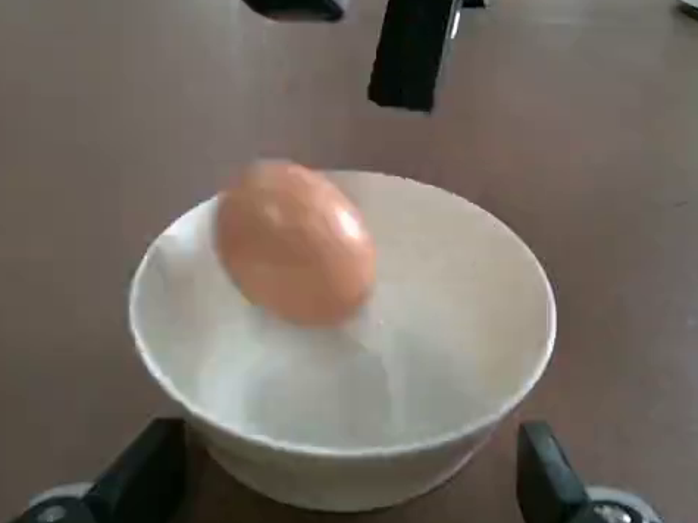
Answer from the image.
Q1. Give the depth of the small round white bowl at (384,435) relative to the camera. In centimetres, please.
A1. Looks like 17.0cm.

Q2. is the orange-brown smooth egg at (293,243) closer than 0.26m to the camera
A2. yep

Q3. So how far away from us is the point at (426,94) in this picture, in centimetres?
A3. Estimated at 21.1cm.

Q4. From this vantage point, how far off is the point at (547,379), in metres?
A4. The depth is 0.198m.

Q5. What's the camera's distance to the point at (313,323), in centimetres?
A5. Depth: 18.7cm.

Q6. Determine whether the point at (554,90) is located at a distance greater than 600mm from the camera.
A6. nope

